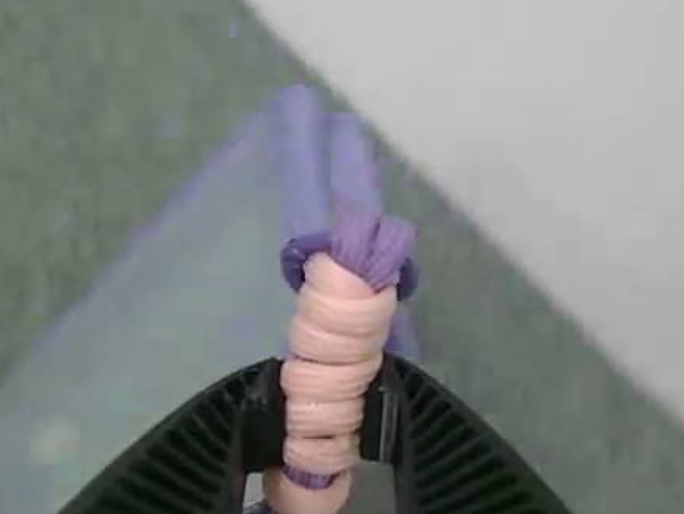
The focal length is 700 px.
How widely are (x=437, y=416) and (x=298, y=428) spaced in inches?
0.94

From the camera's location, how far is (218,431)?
10.7cm

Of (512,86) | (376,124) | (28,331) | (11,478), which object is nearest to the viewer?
(11,478)

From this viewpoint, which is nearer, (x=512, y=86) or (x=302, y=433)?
(x=302, y=433)

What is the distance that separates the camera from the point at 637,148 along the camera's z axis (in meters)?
0.372

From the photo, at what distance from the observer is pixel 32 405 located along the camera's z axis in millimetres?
309

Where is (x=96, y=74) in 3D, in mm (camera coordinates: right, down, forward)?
(-139, -104, 405)

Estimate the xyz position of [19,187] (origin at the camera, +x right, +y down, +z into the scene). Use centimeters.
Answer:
(-16.0, -3.5, 35.7)

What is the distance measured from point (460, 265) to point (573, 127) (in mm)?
111

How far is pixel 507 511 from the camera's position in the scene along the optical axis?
0.286ft

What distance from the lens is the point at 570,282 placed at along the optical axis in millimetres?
450

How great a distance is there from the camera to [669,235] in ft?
1.282

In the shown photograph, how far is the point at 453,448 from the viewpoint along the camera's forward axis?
101mm

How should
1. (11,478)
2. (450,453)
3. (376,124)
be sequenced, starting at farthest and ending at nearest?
(376,124) → (11,478) → (450,453)

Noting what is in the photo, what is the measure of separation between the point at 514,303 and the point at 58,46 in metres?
0.312

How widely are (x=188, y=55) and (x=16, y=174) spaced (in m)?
0.133

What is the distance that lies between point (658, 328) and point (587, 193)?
0.323ft

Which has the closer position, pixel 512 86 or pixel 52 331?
pixel 52 331

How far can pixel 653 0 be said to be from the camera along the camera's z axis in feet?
1.074

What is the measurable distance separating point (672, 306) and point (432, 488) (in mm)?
373

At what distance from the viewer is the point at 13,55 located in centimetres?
39.0

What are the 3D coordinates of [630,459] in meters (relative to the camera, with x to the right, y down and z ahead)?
(0.176, 0.124, 0.430)

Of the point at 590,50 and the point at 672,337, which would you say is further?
the point at 672,337
